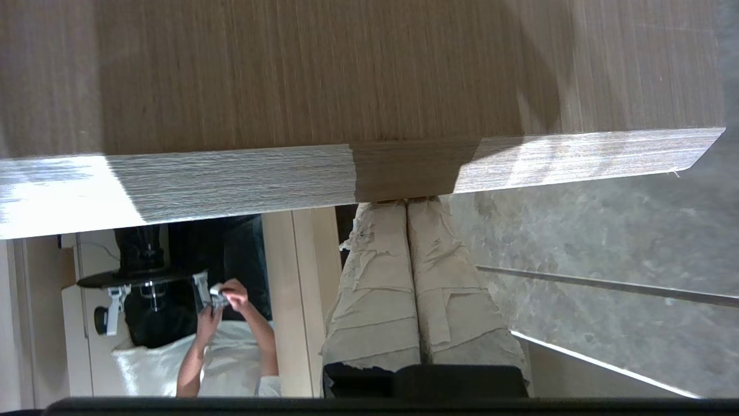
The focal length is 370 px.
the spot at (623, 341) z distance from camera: 9.8 in
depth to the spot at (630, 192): 9.3 in
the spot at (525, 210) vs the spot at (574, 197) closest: the spot at (574, 197)
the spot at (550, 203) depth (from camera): 11.6 in
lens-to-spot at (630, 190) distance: 9.3 in
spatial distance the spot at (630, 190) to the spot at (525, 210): 3.5 in
